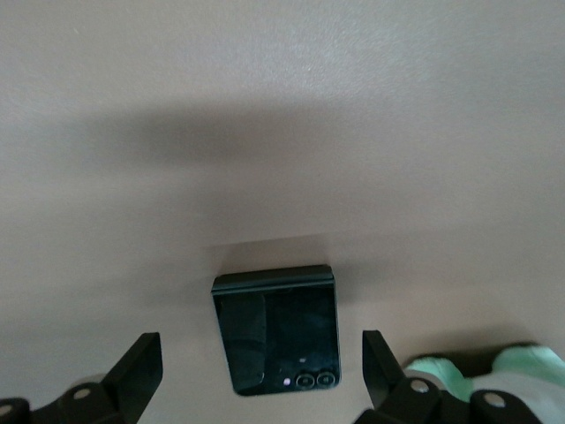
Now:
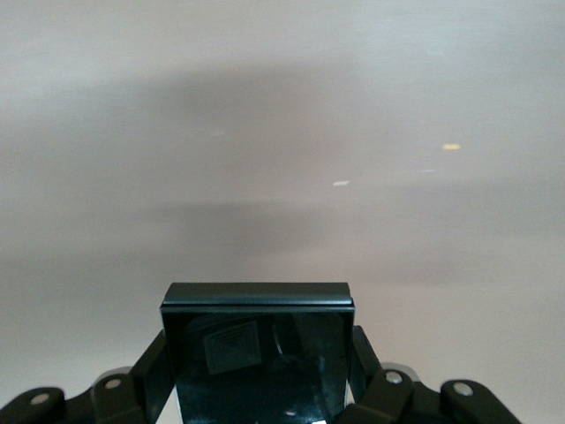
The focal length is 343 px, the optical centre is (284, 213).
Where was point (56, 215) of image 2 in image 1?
out of view
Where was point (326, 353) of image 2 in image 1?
moved
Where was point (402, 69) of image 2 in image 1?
out of view
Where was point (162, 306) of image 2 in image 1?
moved
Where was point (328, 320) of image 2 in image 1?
moved
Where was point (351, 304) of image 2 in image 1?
moved
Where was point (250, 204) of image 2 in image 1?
out of view
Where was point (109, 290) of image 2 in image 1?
out of view
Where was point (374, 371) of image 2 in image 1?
on the gripper
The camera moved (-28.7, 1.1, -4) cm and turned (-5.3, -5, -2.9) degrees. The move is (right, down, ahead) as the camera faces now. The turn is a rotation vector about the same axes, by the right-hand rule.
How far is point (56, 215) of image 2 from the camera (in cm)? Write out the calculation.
In image 1: out of view, so can't triangulate
Depth by eye ≈ 29.7 cm
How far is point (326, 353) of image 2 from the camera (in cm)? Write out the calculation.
In image 1: it moved, so can't triangulate
Depth by eye ≈ 13.6 cm
